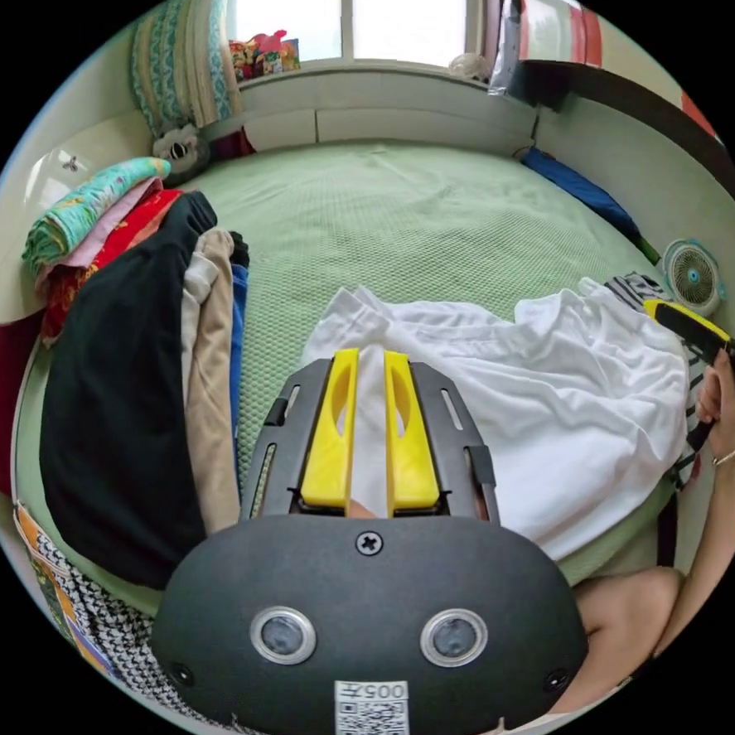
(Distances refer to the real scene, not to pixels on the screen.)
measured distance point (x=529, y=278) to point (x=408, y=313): 24 cm.
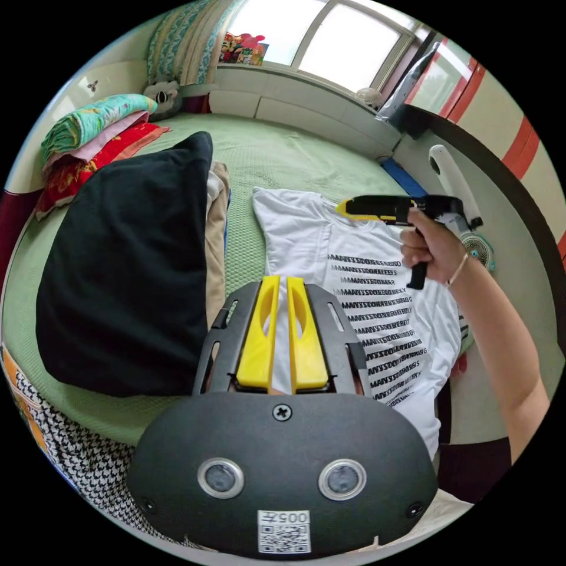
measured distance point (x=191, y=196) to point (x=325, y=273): 28 cm.
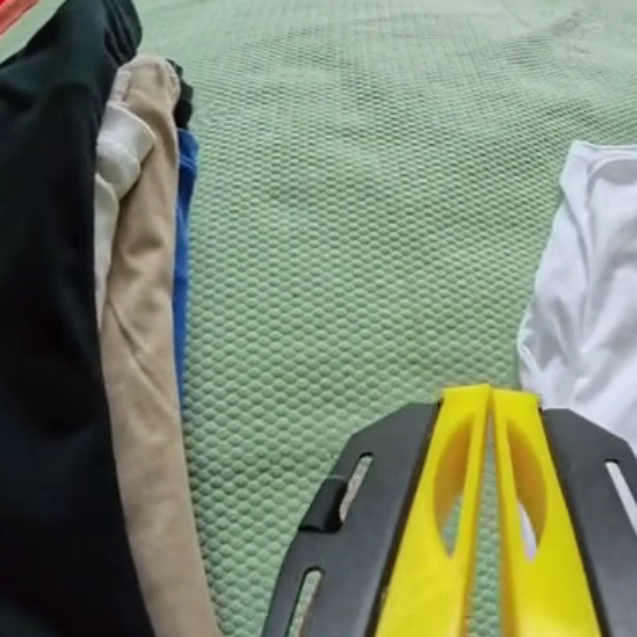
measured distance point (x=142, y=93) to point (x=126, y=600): 27 cm.
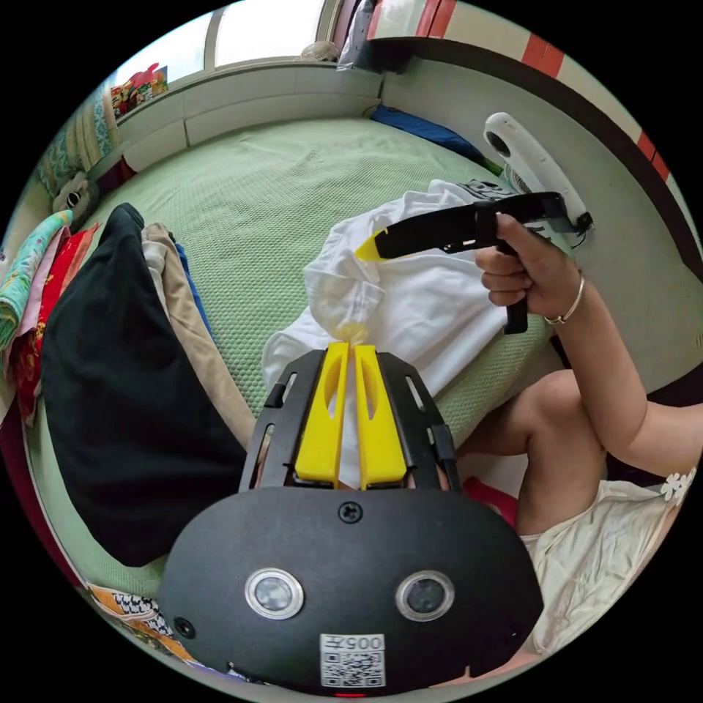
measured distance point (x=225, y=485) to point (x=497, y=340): 43 cm.
